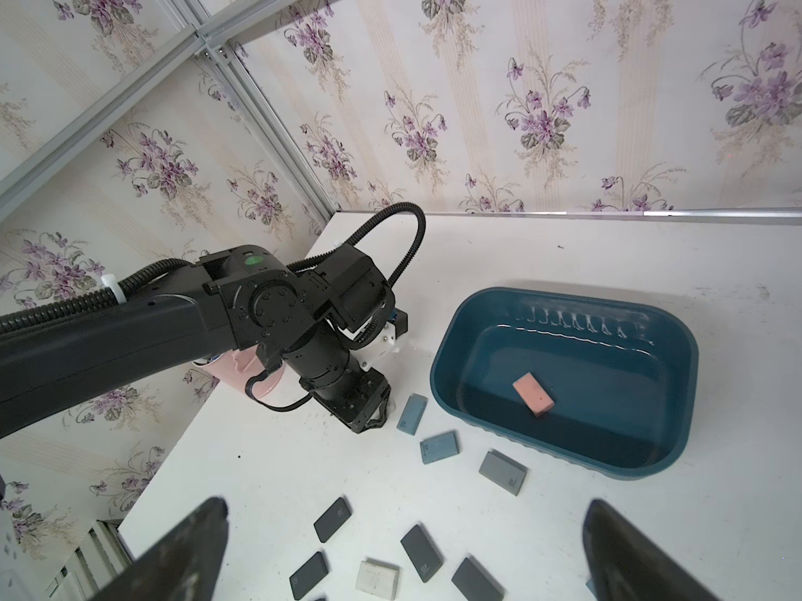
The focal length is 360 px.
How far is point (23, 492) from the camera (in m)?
0.55
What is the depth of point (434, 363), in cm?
42.8
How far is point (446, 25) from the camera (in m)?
0.47
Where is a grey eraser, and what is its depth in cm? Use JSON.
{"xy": [498, 467], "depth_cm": 39.2}
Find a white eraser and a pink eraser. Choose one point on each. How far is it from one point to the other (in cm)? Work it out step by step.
White eraser: pixel (378, 577), depth: about 38.4 cm
Pink eraser: pixel (527, 388), depth: about 42.1 cm
Offset across the image: about 25.3 cm
Depth offset = 42.1 - 38.4 = 3.7 cm
Distance = sqrt(offset across the image^2 + depth offset^2) = sqrt(25.3^2 + 3.7^2) = 25.6 cm
